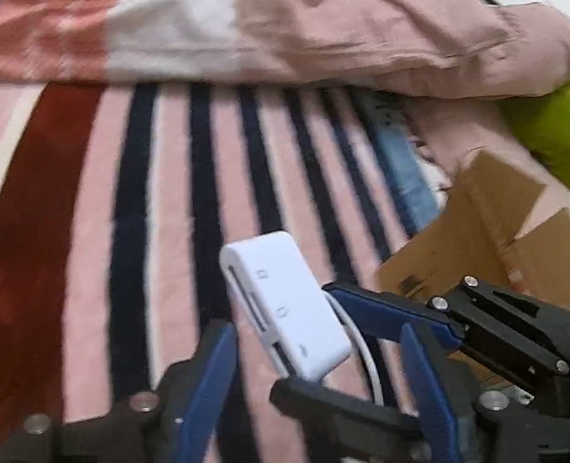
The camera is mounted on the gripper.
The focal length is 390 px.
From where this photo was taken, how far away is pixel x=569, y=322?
It's about 138 millimeters away.
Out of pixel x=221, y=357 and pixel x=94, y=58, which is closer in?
Pixel x=221, y=357.
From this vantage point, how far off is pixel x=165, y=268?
Close to 301 millimeters.
